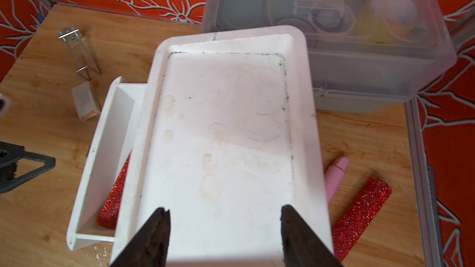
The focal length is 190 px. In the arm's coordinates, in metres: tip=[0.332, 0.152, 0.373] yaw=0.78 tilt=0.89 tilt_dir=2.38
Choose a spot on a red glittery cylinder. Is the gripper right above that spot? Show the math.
Red glittery cylinder: at (350, 227)
Where the gripper would land: (231, 209)
Offset right in the image ≈ 0.223 m
Offset up in the image ≈ -0.035 m
Image right, in the arm's axes = (cos(yaw), sin(yaw)) = (cos(0.78), sin(0.78)) = (0.711, 0.703)
Image up, in the arm's axes = (-sin(yaw), cos(yaw)) = (-0.703, 0.711)
Move = offset right × image right + offset up × image up = 0.223 × (0.711, 0.703) + (-0.035) × (-0.703, 0.711) = (0.183, 0.132) m
Goal = tip + move = (0.332, 0.152) + (0.183, 0.132) = (0.515, 0.284) m
Length of the move = √(0.183² + 0.132²) = 0.226 m
Lined up (within 0.02 m)? 0.226 ≥ 0.02, so no
